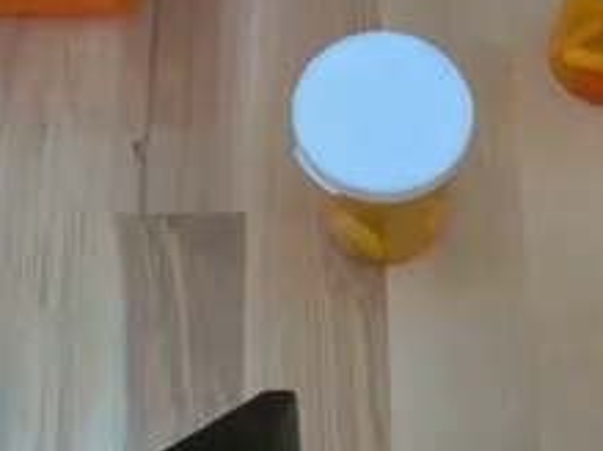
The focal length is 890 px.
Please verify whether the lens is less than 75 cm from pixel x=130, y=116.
yes

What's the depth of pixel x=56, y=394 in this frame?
27.3 cm

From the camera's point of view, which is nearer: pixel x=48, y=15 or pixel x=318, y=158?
pixel x=318, y=158

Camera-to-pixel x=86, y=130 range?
30.3 cm

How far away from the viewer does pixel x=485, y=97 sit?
29.4 cm

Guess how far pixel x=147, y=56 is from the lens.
31.1 cm

